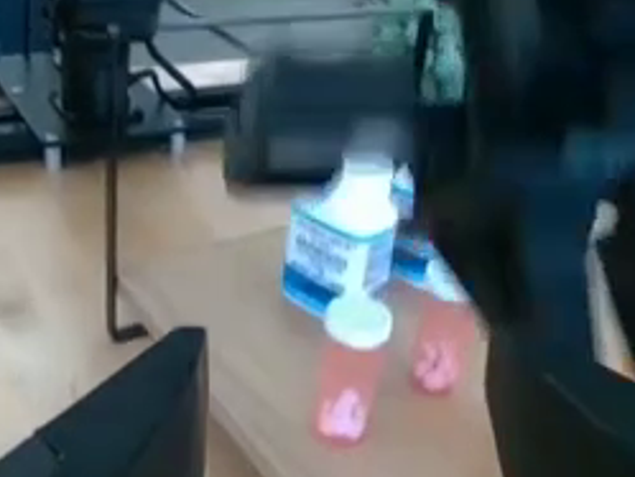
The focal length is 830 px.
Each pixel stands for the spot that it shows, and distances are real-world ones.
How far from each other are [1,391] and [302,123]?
31.3 centimetres

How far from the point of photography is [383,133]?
0.606ft

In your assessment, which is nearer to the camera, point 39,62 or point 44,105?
point 44,105

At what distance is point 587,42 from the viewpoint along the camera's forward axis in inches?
7.41

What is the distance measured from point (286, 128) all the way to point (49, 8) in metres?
0.546

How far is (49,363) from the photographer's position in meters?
0.446

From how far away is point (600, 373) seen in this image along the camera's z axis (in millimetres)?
89

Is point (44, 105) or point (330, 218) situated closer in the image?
point (330, 218)

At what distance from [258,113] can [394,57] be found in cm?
3.3

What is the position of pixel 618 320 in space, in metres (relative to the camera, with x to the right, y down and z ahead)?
(0.079, 0.021, 0.219)

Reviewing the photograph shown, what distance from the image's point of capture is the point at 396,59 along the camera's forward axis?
179 mm

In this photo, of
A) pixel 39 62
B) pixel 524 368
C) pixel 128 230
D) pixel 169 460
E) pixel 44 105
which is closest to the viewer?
pixel 169 460

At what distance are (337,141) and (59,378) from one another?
1.010 feet

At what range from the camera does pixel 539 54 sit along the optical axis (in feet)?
0.615

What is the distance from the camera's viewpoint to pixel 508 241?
19.3cm

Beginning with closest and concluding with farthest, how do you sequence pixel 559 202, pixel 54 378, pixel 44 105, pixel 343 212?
pixel 559 202 < pixel 343 212 < pixel 54 378 < pixel 44 105

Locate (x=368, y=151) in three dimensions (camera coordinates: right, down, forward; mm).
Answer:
(11, -20, 189)

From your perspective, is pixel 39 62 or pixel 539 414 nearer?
pixel 539 414

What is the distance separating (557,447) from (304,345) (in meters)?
0.322

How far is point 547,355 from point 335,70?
0.096 metres

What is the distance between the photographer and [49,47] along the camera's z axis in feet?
2.177

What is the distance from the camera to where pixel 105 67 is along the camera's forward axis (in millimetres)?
668

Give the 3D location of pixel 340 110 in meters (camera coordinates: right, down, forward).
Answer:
(0.005, -0.027, 0.173)
